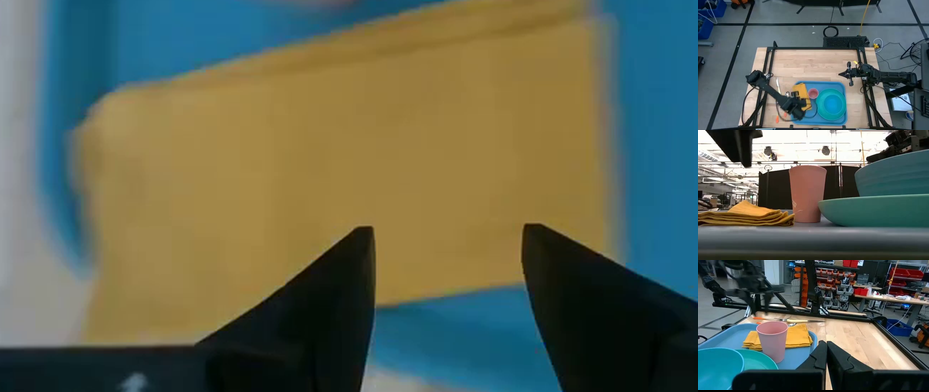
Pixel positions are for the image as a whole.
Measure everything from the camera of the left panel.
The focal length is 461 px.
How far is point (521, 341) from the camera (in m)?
0.201
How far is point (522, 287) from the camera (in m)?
0.204
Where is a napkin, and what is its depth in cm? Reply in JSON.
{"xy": [356, 142], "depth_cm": 20.9}
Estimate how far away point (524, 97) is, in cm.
19.1
